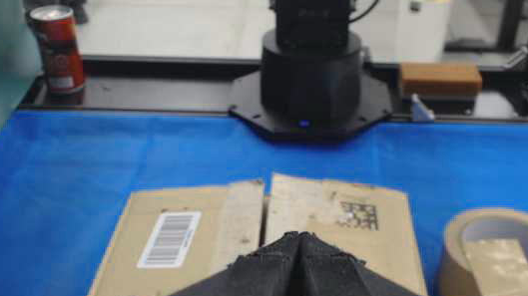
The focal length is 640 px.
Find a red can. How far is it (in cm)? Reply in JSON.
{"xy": [56, 46], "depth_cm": 82.7}
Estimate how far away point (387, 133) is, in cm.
80.6
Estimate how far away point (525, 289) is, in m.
0.485
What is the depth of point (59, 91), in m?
0.861
